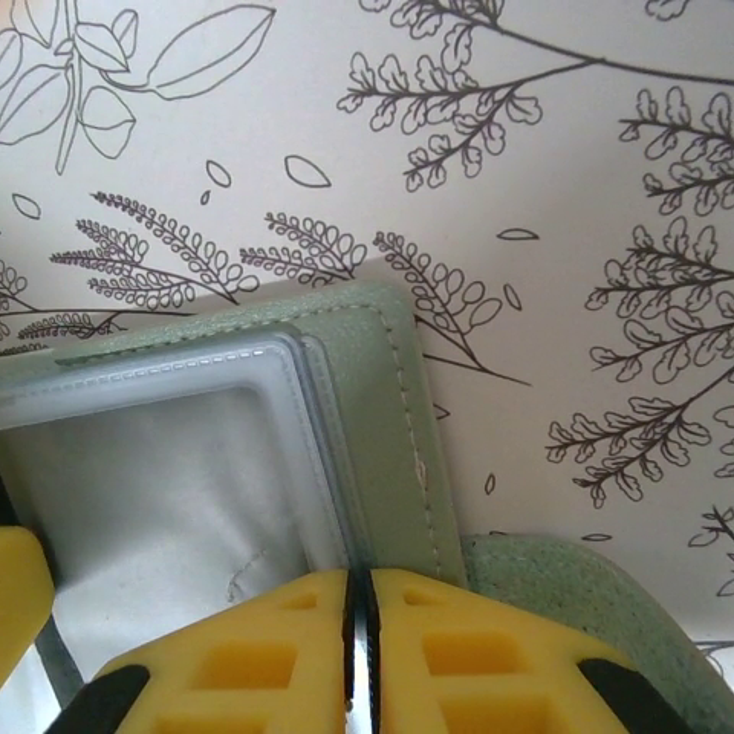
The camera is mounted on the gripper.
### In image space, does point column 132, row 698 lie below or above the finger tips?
below

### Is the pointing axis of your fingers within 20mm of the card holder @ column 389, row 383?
no

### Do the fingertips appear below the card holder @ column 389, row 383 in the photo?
yes

